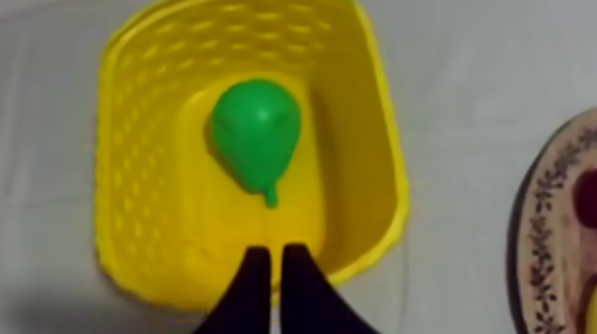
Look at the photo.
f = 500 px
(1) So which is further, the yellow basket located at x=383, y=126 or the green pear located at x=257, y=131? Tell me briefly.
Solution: The green pear is further away.
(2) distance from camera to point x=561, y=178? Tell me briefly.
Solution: 0.401 meters or so.
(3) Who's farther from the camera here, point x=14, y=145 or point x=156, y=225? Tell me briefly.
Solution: Point x=14, y=145.
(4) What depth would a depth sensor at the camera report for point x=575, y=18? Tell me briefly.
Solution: 0.479 meters, roughly.
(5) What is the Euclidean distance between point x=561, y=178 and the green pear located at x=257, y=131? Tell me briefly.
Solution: About 0.268 meters, straight-line.
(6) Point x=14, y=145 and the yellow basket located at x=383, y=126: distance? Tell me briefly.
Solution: It's about 0.356 meters.
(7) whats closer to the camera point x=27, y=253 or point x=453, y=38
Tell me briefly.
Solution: Point x=27, y=253 is closest.
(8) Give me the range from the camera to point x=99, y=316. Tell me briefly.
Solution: 0.375 meters.
